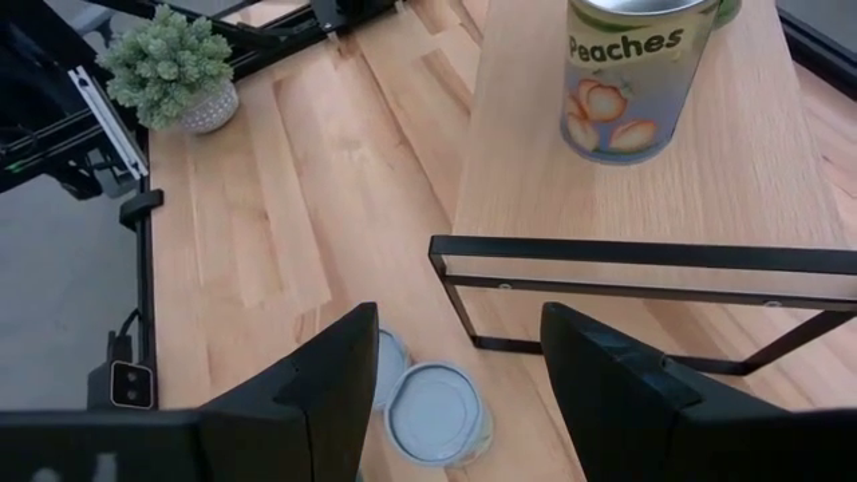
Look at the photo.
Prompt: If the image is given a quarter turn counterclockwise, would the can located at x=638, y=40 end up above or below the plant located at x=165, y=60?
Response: above

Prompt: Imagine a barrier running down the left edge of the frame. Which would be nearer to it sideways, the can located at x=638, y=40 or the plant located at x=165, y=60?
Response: the plant

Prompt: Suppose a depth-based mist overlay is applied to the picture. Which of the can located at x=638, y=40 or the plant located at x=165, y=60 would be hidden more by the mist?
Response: the plant

